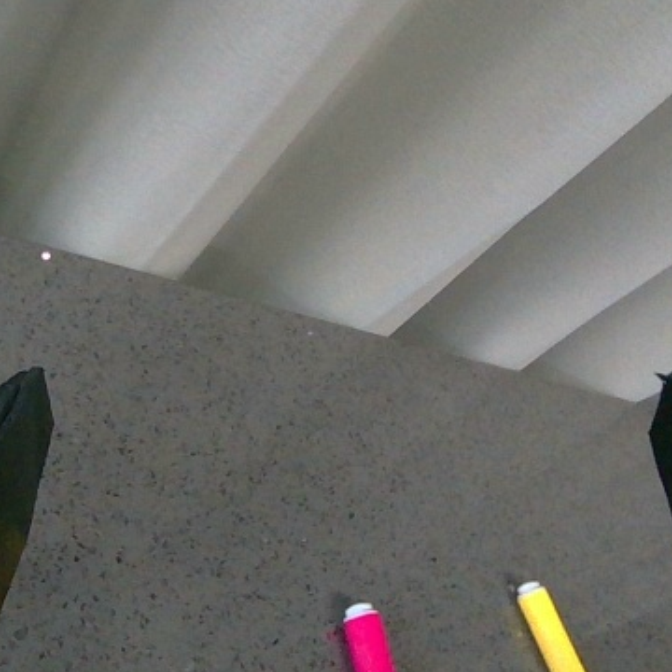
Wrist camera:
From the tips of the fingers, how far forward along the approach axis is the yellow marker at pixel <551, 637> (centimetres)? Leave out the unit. 14.7
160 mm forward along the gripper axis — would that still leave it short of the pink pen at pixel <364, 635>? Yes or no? No
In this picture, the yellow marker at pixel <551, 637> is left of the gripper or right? right
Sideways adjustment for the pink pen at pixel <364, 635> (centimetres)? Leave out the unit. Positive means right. +2.9
